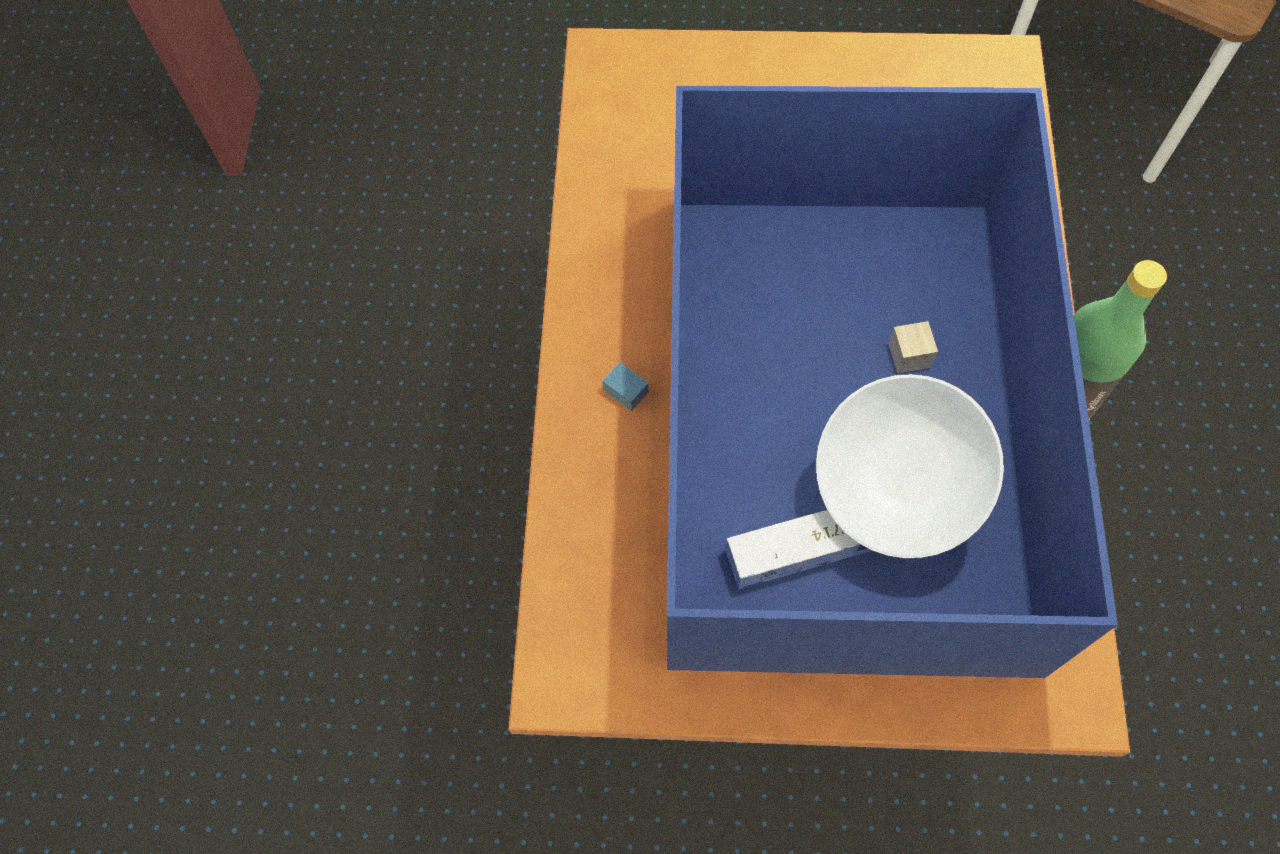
What's the minimum gripper opening that fits around the bowl at x=909, y=466? Answer in metres. It measures about 0.19 m.
Let me know the length of the box at x=789, y=548. Answer in metres. I make the box at x=789, y=548 about 0.13 m.
Could you tell me whether the box at x=789, y=548 would fit into a gap 0.04 m wide? True or false? false
